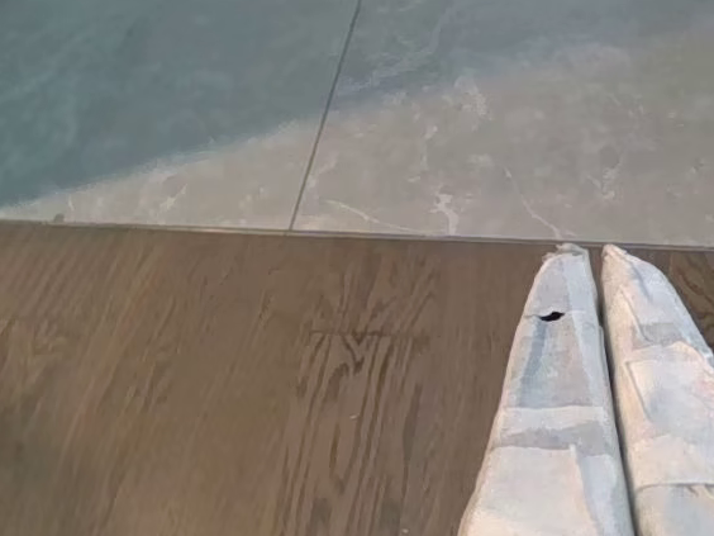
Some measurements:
Measured from the camera, point (246, 9) is 4.2 ft away.
The estimated depth of point (257, 32) from the camera is 4.0 ft.
Point (409, 366) and point (633, 25) sit about 2.0 ft from each other.
The direct distance between point (38, 22) and point (82, 12) works out to 0.2 ft.
When point (277, 356) and point (633, 25) are compared by camera distance, the farther is point (633, 25).
Seen from the camera, point (82, 12) lies at a depth of 4.4 ft.
The estimated depth of point (38, 22) from the camera is 4.3 ft.
The camera sees point (409, 366) at a depth of 2.8 ft.
